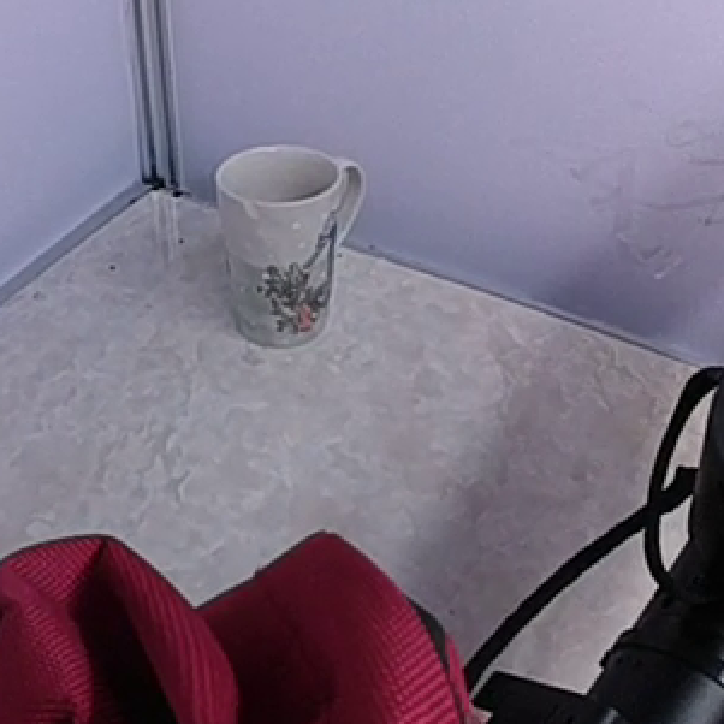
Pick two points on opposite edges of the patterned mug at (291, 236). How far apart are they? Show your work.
Physical size ≈ 15.8 cm
Edge pixels: (291, 147), (291, 345)
Apparent size = 345 - 147 = 198 px
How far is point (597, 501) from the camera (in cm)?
57.0
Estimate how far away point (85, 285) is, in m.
0.75
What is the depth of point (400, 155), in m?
0.78
